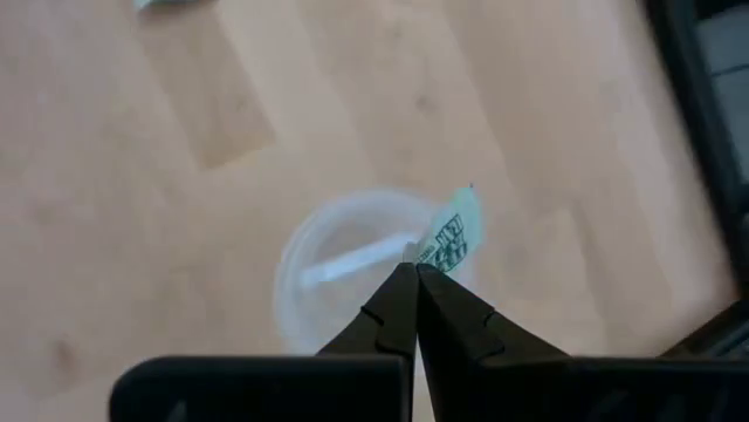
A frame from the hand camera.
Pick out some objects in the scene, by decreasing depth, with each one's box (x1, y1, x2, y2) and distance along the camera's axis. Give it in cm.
- black plastic frame: [645, 0, 749, 292]; 28.7 cm
- white stick: [301, 233, 418, 288]; 24.8 cm
- clear plastic container: [274, 190, 439, 354]; 24.2 cm

